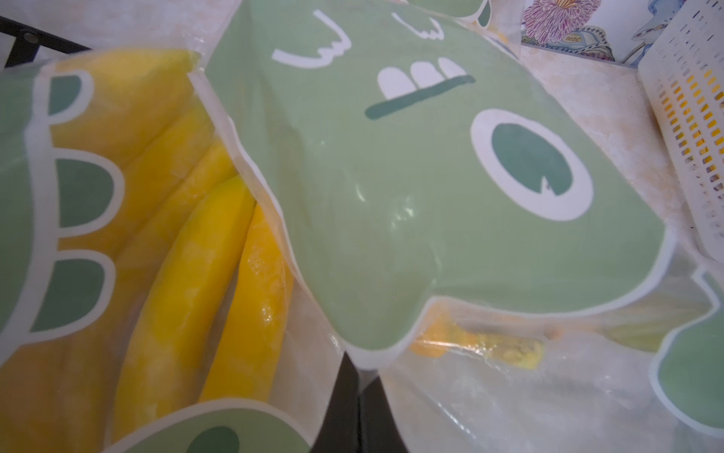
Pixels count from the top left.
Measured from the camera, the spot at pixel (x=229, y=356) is 13.4 centimetres away.
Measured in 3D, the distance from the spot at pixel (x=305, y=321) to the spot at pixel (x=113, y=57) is 15.7 centimetres.
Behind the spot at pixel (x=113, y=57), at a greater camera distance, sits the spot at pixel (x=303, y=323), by 7.4 centimetres.
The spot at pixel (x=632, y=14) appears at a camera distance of 34.1 centimetres.
